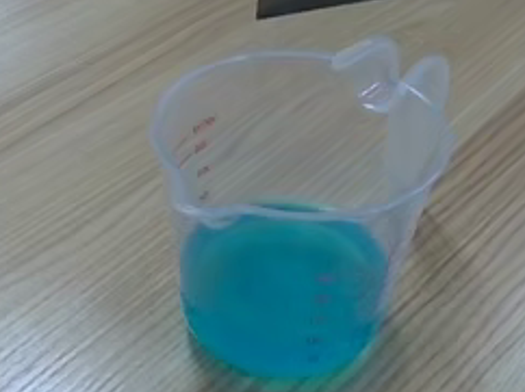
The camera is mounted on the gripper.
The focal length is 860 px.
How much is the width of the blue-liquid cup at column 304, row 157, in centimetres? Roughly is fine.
8 cm
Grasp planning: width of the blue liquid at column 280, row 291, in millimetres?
68 mm
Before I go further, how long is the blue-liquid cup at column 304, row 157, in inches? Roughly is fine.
4 in
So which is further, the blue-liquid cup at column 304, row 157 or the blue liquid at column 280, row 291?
The blue-liquid cup
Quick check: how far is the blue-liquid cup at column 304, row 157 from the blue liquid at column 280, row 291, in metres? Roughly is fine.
0.07 m
